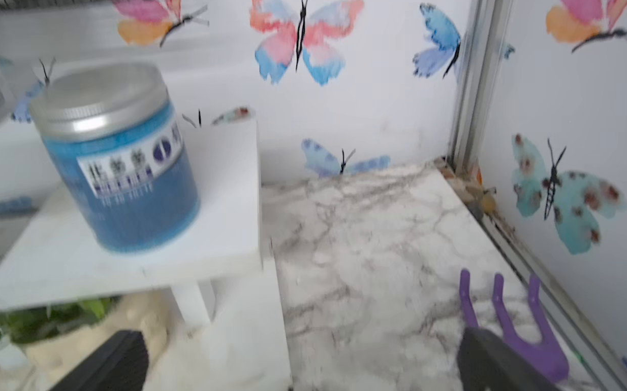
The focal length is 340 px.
Verify: the spot at [445, 273] has smaller depth from the camera than the spot at [82, 141]. Nope.
From this vantage point, how far off is the spot at [37, 220] (centimetres)? Leave out the unit. 20.9
Which is the closer of the two, the spot at [127, 190] or the spot at [136, 13]? spot at [127, 190]
Give me the range from the camera to the spot at [218, 358]. In centimetres, please. Leave out the unit. 29.2
Give me the depth of the spot at [321, 204]. In centimetres, please. Leave out the unit. 45.9
Determine the distance from the spot at [445, 273] to the spot at [321, 204]. In centimetres, please. Leave out the unit. 16.5
